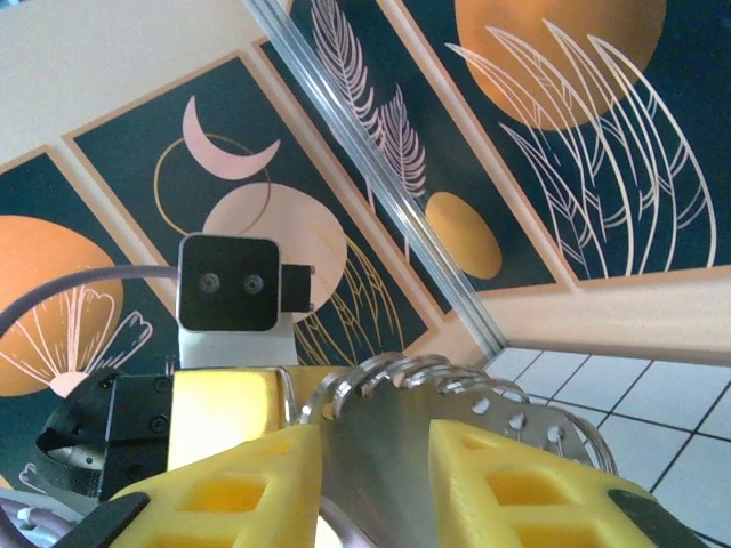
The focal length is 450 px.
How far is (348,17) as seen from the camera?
671mm

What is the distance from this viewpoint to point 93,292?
0.686 metres

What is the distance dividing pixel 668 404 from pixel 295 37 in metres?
0.792

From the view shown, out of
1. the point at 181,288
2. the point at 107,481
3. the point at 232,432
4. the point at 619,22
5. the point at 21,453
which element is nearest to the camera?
the point at 232,432

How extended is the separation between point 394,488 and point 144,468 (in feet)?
0.318

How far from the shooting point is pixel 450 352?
0.881 meters

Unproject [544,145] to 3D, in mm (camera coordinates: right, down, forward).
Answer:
(214, -159, 537)

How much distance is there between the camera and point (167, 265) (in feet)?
2.380

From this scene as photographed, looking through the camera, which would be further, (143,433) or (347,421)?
(143,433)

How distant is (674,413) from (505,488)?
0.523m

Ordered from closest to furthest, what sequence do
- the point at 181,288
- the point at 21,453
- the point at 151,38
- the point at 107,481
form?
the point at 107,481 → the point at 181,288 → the point at 21,453 → the point at 151,38

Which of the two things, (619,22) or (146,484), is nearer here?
(146,484)

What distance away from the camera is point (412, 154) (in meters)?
0.756

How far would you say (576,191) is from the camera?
1.778ft

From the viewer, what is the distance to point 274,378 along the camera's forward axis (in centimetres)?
11.1

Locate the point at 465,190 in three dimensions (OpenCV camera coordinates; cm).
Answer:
(15.7, -13.9, 70.5)

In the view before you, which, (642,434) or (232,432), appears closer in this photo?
(232,432)

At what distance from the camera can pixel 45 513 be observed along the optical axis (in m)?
0.266

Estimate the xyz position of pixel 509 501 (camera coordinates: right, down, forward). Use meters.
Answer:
(0.023, 0.035, 0.071)

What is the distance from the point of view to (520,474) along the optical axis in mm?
70

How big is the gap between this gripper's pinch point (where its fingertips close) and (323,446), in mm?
28

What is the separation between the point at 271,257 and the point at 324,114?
0.692 meters

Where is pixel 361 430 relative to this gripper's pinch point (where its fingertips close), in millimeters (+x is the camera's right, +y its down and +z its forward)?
(-3, 7, 29)

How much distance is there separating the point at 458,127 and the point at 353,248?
0.299m

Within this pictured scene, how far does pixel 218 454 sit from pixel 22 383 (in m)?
0.749

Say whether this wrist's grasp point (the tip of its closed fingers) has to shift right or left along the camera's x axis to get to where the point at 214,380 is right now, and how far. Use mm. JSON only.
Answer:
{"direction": "left", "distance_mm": 41}

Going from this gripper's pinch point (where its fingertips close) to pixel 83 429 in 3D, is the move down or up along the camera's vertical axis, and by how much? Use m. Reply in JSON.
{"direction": "down", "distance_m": 0.039}
